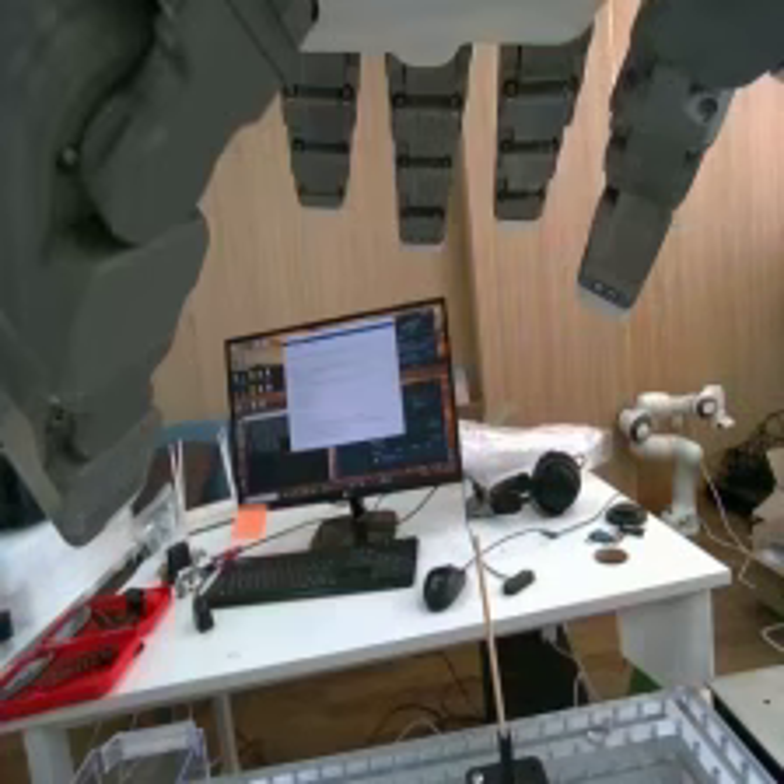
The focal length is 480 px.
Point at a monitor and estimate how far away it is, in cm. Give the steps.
Location: (344, 404)
Endpoints: (233, 427), (452, 405)
Span in the image = sqrt((452 - 233)^2 + (427 - 405)^2) = 220 px
Actual span ≈ 52.5 cm
Distance from the camera = focal length * actual span / span in the image = 480 * 52.5 / 220 = 114.5 cm
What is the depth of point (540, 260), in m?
2.62
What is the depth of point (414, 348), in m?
1.11
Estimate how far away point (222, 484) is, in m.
2.35
